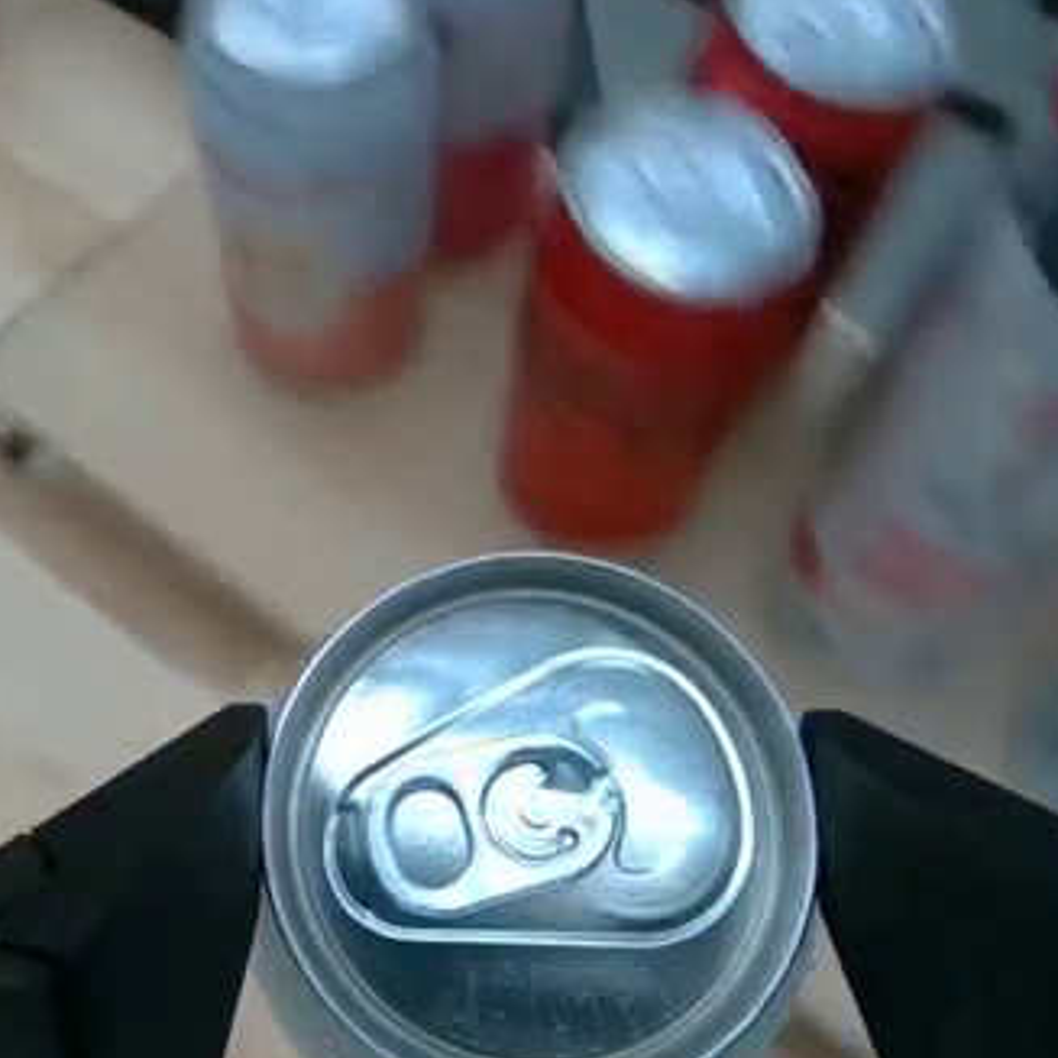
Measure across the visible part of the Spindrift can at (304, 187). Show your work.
True size ≈ 5.9 cm
Opposite edges: (208, 187), (431, 187)
Apparent size = 431 - 208 = 223 px
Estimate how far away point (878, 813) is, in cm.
8.7
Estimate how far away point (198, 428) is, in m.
0.343
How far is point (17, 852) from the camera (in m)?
0.072
